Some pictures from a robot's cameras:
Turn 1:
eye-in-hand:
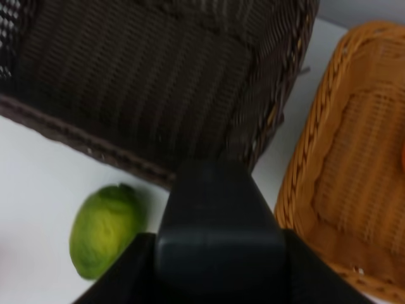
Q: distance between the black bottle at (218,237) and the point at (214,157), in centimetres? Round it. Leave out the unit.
28
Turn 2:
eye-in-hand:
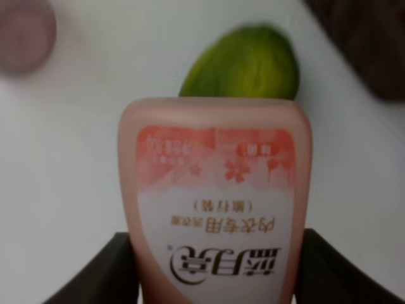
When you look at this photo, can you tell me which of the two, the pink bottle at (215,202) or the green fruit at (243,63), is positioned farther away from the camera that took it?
green fruit
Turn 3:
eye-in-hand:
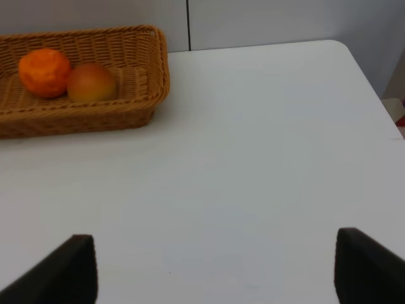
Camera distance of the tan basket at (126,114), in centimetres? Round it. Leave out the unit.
51
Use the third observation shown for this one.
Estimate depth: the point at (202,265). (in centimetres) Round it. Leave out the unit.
41
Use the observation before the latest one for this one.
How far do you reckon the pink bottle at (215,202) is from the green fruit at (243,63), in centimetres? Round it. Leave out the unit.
15
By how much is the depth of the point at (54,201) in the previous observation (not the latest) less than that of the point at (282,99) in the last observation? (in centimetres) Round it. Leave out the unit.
32
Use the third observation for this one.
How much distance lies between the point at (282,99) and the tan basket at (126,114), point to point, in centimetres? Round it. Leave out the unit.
24
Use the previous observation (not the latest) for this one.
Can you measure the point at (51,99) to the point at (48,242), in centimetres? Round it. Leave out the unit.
10
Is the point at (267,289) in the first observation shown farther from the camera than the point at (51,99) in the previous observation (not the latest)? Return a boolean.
false
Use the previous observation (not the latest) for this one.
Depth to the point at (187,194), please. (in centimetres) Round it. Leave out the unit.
9
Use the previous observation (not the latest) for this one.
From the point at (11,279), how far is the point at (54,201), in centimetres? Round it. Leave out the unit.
6
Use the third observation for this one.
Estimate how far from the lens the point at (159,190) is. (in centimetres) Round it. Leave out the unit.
48
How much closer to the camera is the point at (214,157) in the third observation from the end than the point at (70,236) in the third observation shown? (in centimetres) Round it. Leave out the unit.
6
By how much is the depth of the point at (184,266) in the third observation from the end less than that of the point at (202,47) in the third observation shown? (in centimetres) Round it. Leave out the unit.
59
